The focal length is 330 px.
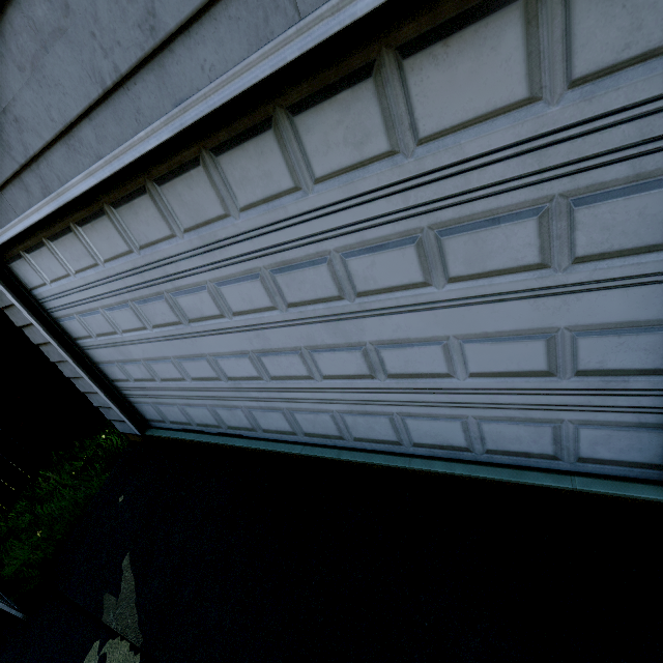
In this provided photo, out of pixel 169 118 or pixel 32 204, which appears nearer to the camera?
pixel 169 118

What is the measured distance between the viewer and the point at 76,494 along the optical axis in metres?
4.44

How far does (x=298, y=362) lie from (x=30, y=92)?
2.12m

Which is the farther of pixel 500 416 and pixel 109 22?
pixel 500 416

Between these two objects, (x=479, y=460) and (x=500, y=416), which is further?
(x=479, y=460)

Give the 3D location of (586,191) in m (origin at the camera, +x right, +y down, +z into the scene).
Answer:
(0.94, -0.52, 1.22)

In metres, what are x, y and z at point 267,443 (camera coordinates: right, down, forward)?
(-0.62, 1.10, 3.25)

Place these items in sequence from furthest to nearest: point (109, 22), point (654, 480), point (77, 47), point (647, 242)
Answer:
point (654, 480), point (77, 47), point (109, 22), point (647, 242)

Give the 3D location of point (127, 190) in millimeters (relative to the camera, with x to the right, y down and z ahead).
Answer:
(-1270, -882, 2068)

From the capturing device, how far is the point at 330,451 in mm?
2881

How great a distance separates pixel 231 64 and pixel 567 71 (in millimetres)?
1189

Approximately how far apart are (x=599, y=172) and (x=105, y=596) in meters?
4.65

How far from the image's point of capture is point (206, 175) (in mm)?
1792

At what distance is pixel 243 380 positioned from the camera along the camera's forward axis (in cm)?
285

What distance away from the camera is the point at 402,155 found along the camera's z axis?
4.53 ft

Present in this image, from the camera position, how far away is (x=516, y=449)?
6.92 feet

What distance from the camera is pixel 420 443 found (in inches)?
96.3

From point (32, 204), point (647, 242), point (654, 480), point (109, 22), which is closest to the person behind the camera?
point (647, 242)

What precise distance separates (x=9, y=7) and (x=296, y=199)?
157 cm

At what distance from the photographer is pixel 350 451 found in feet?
9.19

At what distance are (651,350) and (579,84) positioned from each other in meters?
1.14

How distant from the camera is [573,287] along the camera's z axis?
1.43 m

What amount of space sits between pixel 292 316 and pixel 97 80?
4.93 ft
